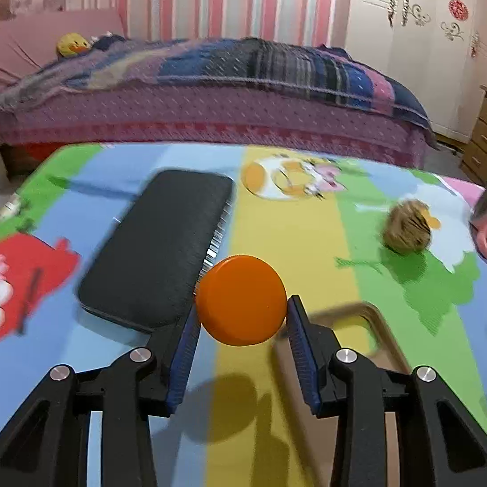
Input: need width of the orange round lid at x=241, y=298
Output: 3.8 centimeters
